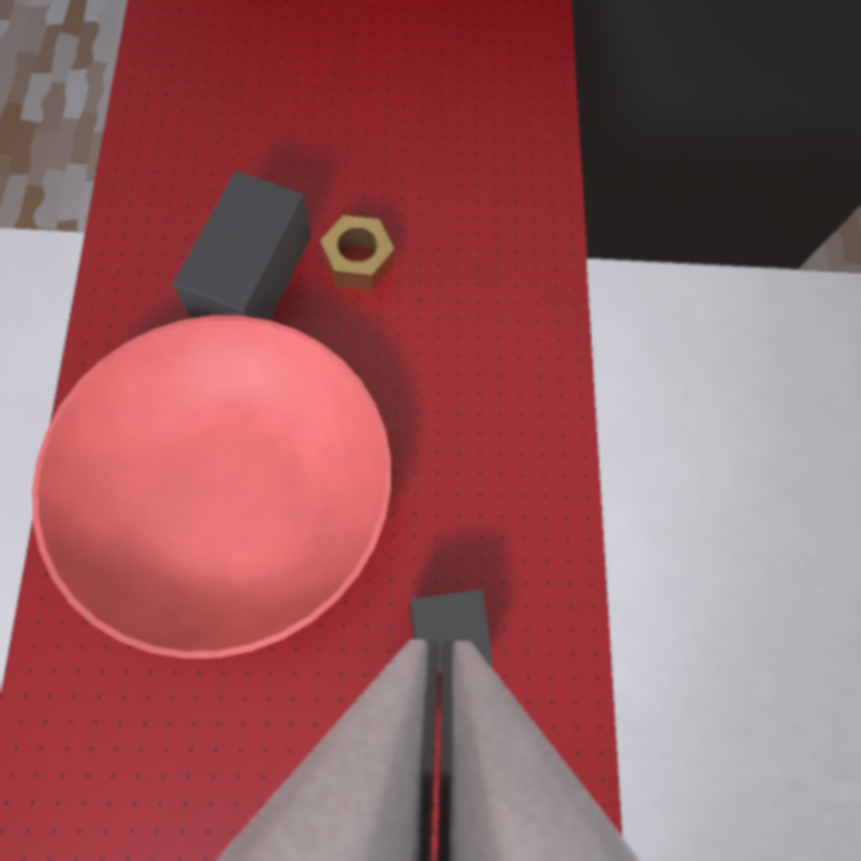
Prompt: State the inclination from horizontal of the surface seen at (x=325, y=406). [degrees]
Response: 39

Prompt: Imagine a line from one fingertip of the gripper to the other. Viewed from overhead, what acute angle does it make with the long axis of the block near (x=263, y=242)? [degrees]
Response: 71

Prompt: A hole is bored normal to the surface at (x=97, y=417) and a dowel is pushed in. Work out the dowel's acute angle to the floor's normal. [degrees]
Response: 47

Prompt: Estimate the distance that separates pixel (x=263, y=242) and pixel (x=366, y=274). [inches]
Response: 2.5

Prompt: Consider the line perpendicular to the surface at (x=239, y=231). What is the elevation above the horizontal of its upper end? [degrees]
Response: 90

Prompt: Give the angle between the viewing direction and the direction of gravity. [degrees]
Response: 19

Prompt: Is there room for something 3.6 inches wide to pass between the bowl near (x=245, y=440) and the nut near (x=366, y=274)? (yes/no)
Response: no

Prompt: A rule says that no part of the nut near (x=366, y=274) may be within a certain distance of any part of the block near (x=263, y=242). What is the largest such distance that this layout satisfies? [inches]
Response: 0.5

